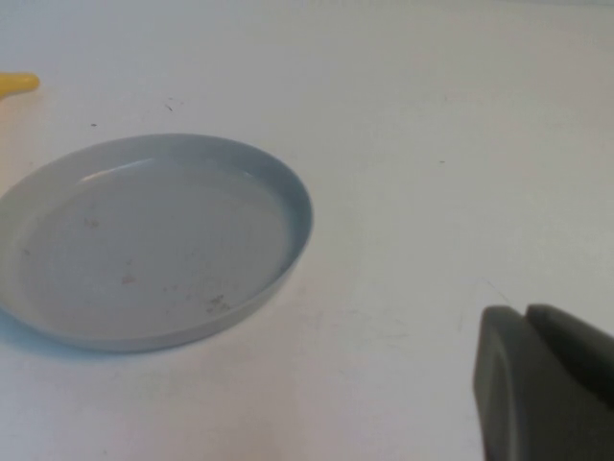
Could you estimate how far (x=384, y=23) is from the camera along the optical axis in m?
0.652

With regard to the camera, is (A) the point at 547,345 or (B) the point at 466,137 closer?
(A) the point at 547,345

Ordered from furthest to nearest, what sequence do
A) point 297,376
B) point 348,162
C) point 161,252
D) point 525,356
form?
point 348,162
point 161,252
point 297,376
point 525,356

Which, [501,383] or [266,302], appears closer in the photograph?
[501,383]

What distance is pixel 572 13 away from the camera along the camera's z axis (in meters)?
0.722

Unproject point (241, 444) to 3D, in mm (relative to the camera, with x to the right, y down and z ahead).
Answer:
(-26, 92, 258)

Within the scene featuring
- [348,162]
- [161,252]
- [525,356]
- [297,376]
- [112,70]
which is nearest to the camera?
[525,356]

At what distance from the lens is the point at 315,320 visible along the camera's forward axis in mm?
315

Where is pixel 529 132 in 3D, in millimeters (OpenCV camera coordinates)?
(192, -88, 485)

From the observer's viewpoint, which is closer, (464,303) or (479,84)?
(464,303)

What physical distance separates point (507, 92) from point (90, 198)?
1.257 ft

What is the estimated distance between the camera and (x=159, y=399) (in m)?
0.273

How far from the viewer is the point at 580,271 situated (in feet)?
1.174

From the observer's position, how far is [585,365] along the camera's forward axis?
0.091m

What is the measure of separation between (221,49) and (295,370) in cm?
38.6

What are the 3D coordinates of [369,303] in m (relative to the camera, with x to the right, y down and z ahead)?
(0.040, 0.038, 0.326)

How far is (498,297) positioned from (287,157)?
184 mm

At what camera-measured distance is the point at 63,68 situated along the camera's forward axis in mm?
521

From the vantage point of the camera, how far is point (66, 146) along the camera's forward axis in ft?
1.406

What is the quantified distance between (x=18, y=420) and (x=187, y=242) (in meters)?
0.133

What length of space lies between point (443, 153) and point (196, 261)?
22.3 centimetres

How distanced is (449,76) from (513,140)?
0.119 m

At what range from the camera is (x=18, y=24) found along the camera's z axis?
586 mm
